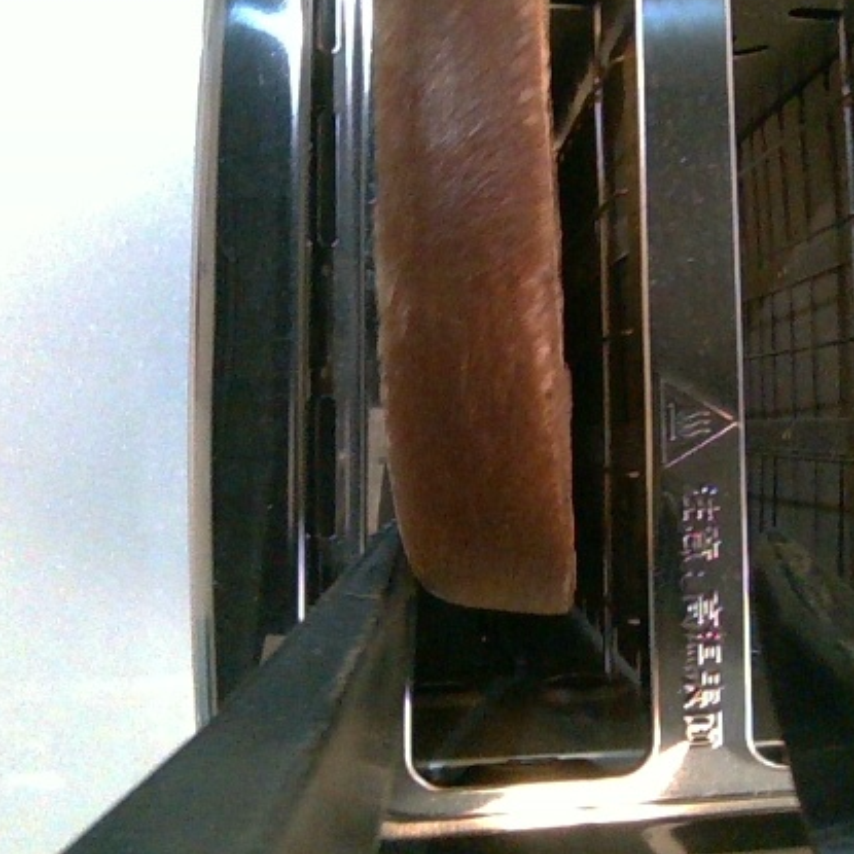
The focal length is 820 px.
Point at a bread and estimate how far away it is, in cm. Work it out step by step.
Location: (468, 239)
Edge pixels: (374, 246), (559, 235)
Size in the image = sqrt((559 - 374)^2 + (246 - 235)^2) = 185 px
True size ≈ 2.0 cm
Distance from the camera = focal length * true size / size in the image = 820 * 2.0 / 185 = 8.9 cm
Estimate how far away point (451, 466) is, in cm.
8.5
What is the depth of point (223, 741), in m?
0.064
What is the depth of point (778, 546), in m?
0.101
